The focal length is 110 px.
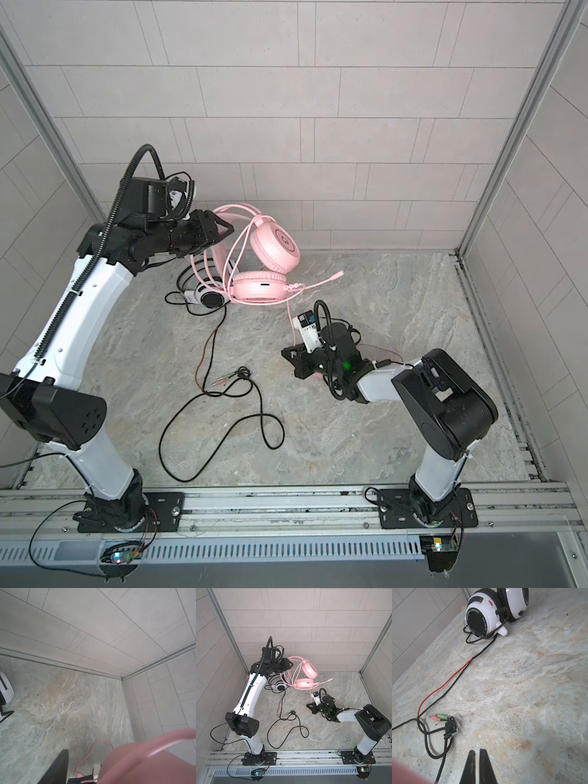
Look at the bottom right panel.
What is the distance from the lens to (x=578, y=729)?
14.0 cm

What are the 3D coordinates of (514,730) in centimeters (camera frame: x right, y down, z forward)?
(3.5, 6.3, 16.5)

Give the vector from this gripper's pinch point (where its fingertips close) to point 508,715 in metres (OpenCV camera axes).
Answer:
(0.040, -0.010, 0.091)

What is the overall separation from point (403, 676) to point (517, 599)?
503mm

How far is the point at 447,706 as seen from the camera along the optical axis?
0.246 m

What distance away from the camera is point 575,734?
0.455 ft

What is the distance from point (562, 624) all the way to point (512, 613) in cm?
10.8

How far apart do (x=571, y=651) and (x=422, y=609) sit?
616mm

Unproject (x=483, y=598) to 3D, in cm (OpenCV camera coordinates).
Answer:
(-1.6, -17.7, 25.1)

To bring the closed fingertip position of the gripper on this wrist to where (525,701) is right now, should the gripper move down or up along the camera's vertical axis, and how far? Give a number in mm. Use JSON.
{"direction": "up", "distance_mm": 32}

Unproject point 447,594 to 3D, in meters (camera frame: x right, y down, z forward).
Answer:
(-0.215, -0.430, 0.562)

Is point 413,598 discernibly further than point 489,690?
Yes

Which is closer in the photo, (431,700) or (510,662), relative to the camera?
(510,662)

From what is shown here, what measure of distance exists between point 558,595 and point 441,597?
0.516 metres

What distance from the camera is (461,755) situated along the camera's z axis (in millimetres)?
173

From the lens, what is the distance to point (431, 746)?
0.204m

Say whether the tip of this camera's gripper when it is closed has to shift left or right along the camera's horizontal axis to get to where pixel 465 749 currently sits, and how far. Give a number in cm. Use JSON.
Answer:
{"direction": "left", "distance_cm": 3.0}

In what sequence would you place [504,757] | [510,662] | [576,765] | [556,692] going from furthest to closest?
[510,662] → [556,692] → [504,757] → [576,765]

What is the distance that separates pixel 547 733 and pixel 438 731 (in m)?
0.197

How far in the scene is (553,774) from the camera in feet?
0.411

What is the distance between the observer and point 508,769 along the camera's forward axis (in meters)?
0.141

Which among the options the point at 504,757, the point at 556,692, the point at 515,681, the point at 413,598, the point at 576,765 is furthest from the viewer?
the point at 413,598

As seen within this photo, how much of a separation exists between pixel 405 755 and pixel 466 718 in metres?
0.161

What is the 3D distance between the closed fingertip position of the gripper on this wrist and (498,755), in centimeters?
7.7

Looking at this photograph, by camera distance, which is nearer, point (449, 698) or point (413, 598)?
point (449, 698)

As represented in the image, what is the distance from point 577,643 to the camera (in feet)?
0.677

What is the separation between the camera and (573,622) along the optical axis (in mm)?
237
